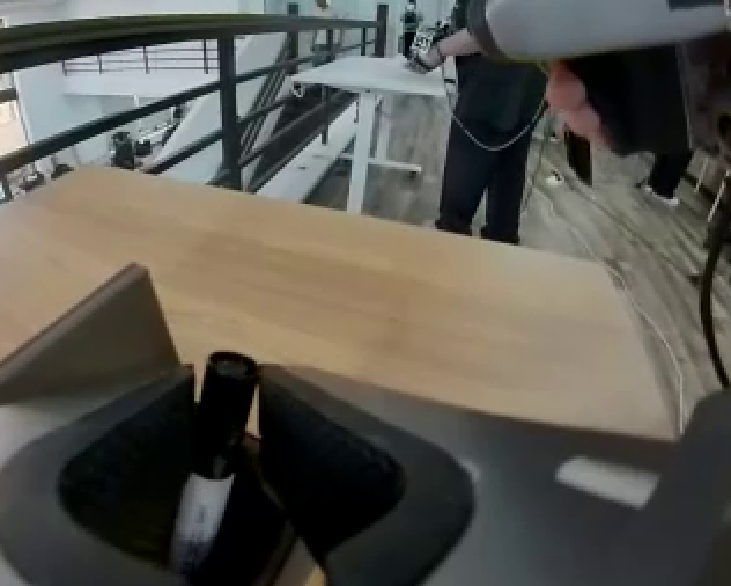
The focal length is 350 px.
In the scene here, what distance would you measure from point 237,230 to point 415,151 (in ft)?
8.642

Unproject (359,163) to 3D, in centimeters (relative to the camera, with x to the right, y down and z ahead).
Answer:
(-0.4, -52.1, 139.2)

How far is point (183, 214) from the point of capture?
0.373 metres

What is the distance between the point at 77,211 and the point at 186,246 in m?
0.181

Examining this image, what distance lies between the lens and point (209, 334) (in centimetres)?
25.5

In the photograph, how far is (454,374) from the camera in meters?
0.279

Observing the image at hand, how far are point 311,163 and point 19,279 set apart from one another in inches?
81.00

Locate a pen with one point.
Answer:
(209, 473)

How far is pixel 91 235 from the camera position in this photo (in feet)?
1.000

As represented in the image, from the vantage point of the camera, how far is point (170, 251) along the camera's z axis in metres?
0.316

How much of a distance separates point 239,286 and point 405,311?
0.485 feet

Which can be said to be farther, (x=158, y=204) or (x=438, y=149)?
(x=438, y=149)

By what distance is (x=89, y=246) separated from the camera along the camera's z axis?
11.37 inches

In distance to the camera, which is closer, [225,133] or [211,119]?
[225,133]

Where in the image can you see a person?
(493, 72)

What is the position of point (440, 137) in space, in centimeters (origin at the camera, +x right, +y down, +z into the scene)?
(74.3, -134.7, 308.5)

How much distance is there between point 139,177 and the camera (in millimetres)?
427

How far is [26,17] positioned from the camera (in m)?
2.742

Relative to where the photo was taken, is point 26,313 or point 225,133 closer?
point 26,313
